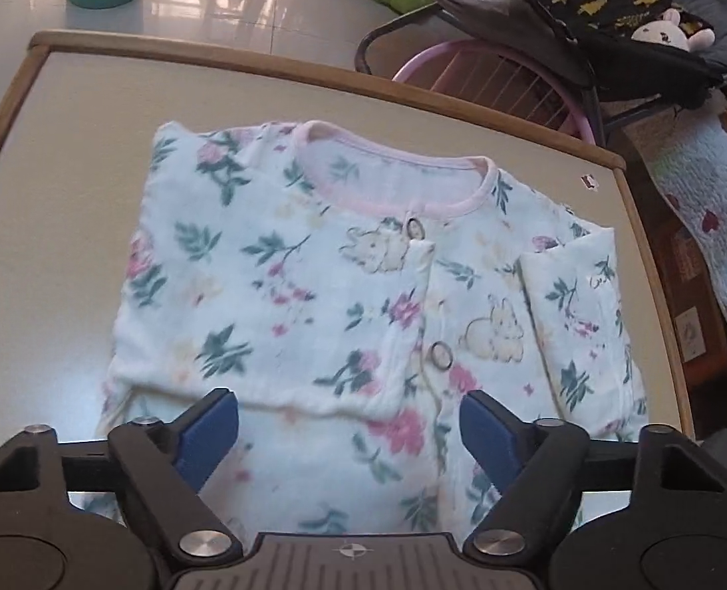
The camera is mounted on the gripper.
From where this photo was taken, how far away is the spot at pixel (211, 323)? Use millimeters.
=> 219 mm
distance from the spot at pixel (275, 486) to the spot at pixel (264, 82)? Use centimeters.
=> 25.2 cm
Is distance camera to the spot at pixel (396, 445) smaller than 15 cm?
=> nope
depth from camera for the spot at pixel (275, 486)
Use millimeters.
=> 197 mm
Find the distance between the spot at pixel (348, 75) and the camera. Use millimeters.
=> 331 mm
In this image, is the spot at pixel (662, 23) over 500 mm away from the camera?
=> yep
